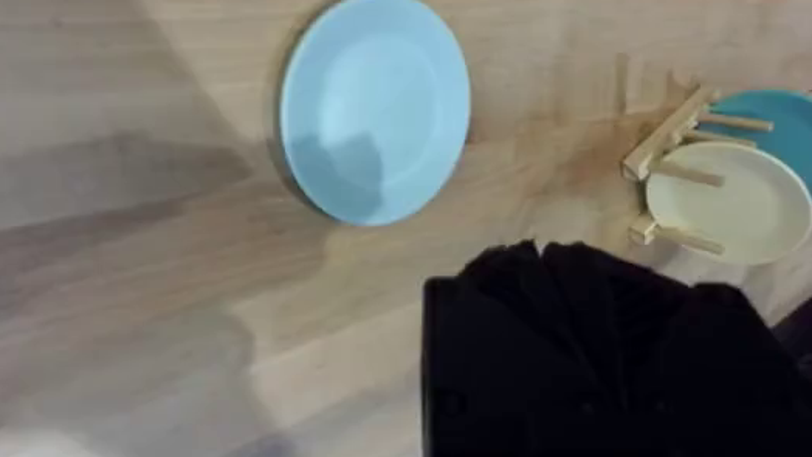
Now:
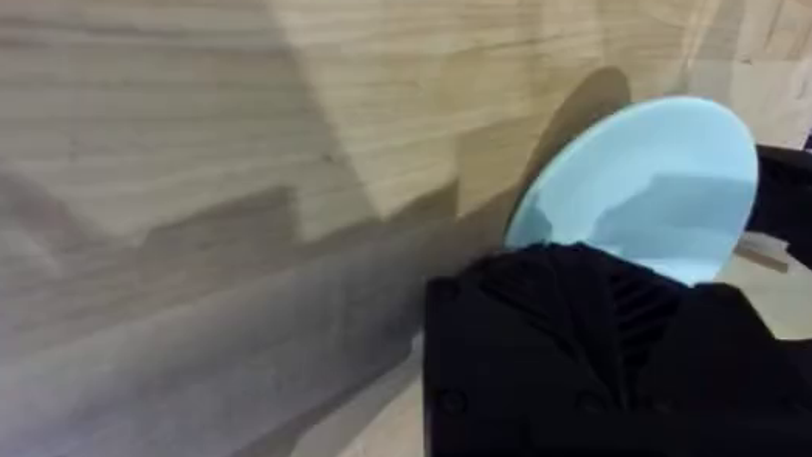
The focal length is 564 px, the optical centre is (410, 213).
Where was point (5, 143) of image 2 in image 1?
out of view
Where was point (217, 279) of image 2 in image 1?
out of view
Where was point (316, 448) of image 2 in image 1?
[124, 247]
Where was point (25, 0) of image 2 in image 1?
out of view
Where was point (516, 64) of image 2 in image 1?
out of view
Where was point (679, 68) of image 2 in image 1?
out of view
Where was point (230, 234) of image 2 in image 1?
out of view
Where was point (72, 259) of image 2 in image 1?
out of view
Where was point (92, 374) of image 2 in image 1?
out of view
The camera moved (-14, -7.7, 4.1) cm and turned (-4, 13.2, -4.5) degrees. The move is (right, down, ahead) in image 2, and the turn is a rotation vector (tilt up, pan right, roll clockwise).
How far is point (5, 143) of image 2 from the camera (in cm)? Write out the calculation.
In image 1: out of view, so can't triangulate
Estimated depth ≈ 7.2 cm
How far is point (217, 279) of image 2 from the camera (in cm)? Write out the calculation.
In image 1: out of view, so can't triangulate
Estimated depth ≈ 10.7 cm
